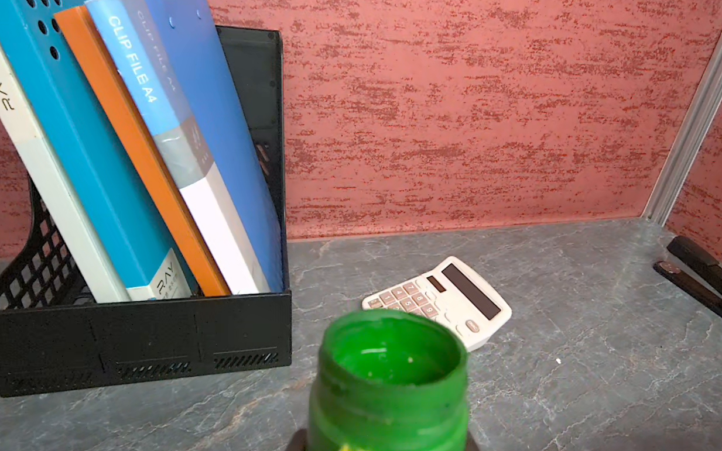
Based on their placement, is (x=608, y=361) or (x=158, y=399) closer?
(x=158, y=399)

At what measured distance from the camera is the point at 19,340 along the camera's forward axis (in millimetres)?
342

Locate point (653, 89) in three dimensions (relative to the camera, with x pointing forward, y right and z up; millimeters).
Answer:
(687, 532, 232)

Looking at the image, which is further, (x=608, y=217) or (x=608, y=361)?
(x=608, y=217)

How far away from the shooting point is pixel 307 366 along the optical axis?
16.40 inches

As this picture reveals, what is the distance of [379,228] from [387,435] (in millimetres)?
622

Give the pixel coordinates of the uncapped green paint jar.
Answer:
(387, 421)

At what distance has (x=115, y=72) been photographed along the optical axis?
29.1cm

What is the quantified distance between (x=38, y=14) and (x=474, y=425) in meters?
0.454

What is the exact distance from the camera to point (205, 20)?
44.4cm

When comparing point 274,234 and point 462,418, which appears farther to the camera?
point 274,234

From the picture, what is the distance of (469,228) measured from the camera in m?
0.736

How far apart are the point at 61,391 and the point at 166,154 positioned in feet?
0.782

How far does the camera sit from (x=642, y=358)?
0.459 meters

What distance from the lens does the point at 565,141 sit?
27.18 inches

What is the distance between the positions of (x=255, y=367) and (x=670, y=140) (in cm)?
85.5

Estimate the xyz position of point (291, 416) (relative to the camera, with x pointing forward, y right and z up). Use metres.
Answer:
(0.368, -0.063, -0.164)

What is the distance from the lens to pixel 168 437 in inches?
13.55
